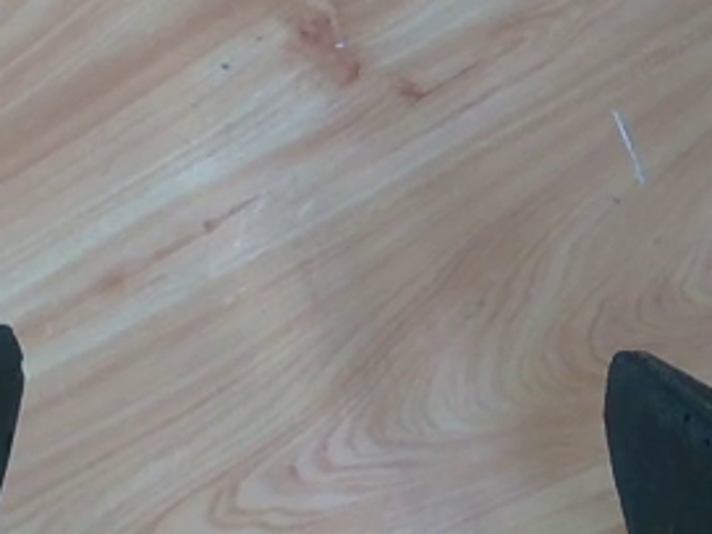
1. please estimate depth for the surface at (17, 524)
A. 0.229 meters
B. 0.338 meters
B
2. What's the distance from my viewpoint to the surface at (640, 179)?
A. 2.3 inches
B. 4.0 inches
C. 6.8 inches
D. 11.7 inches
D
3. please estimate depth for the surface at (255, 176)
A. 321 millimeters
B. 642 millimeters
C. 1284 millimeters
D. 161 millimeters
A
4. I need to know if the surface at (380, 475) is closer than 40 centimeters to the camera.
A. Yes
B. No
A
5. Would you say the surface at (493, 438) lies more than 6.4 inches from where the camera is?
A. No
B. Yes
B
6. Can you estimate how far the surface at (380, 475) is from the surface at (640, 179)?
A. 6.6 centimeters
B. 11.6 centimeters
B
